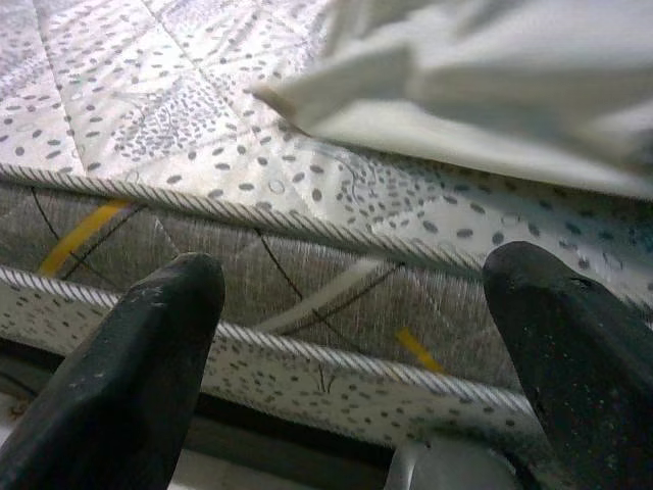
Given 40 cm, is point <633, 252> nearer the camera than that?
1) Yes 2) No
1)

Looking at this photo, what's the depth of point <531, 273>?
1) 8 cm 2) 14 cm 3) 5 cm 4) 25 cm
1)

closest to cam between point <44, 178> and point <549, 414>?
1) point <549, 414> 2) point <44, 178>
1)

How far from the camera would you say point <105, 19> is?
1) 38 cm 2) 25 cm 3) 17 cm
1)

Estimate depth: point <430, 175>.
1) 50 cm 2) 11 cm 3) 5 cm 4) 23 cm
4)

